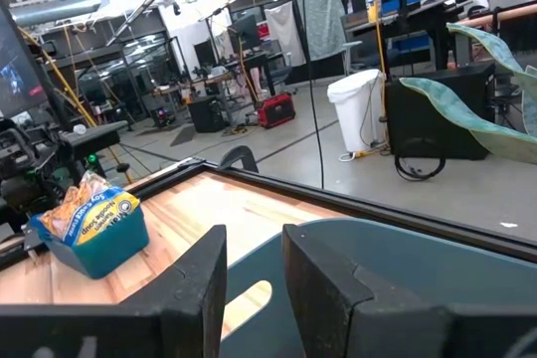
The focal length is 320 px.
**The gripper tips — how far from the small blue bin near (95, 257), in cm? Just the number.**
43.3

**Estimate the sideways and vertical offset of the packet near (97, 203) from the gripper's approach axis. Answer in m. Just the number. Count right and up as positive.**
(-0.212, -0.150)

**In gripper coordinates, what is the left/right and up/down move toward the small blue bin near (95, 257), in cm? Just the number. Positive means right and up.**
(-20.8, -21.8)

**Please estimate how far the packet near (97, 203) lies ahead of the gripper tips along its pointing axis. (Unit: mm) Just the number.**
354

